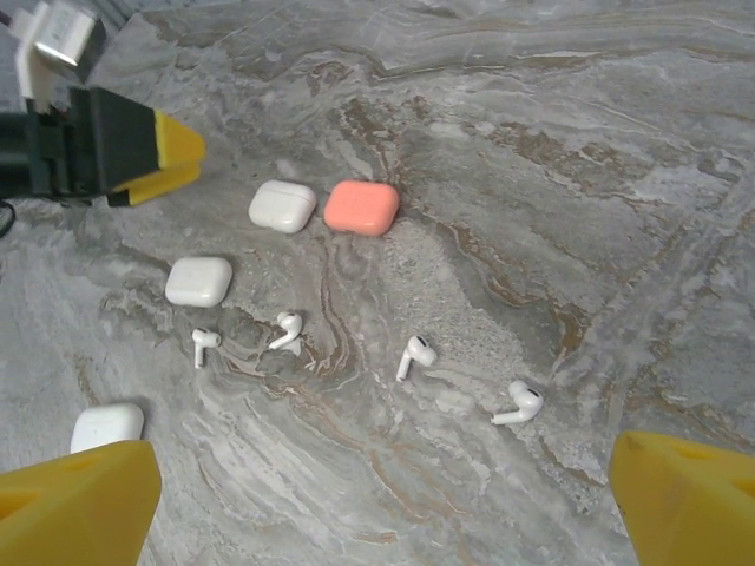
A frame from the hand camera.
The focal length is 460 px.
* **fingertips to the white charging case located at (x=281, y=206) along approach axis:** 31.3 centimeters
* **the white earbud located at (x=527, y=400) range from camera:** 27.0 centimeters
* **forward distance from the fingertips along the gripper's pointing direction to the matte coral pebble-shaped case located at (x=360, y=206):** 28.2 centimeters
* **side shift to align with the white earbud located at (x=527, y=400):** 8.5 centimeters to the right
